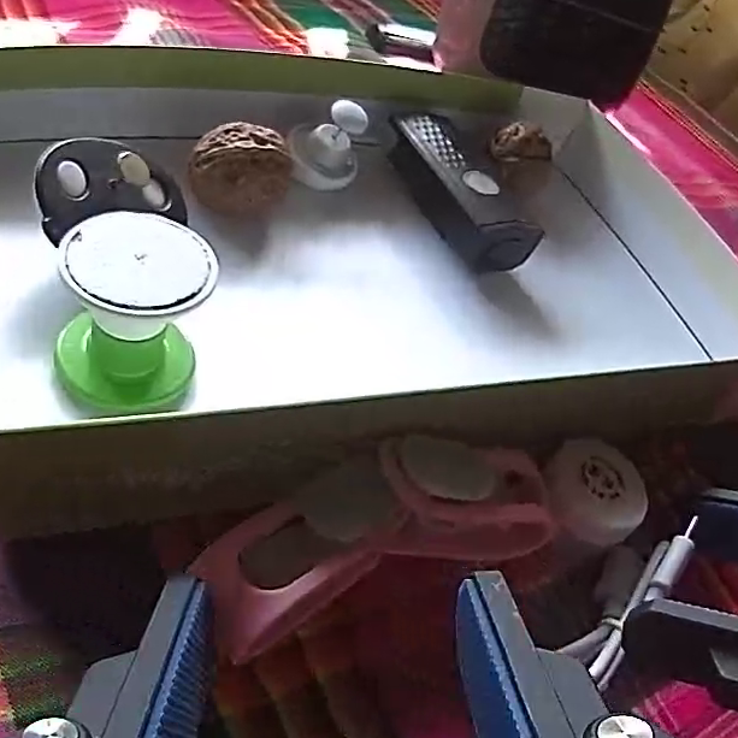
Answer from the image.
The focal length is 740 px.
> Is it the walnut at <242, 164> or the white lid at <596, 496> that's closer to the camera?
The white lid is closest.
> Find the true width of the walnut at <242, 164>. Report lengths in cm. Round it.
3cm, roughly.
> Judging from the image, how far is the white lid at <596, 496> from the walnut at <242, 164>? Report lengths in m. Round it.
roughly 0.13m
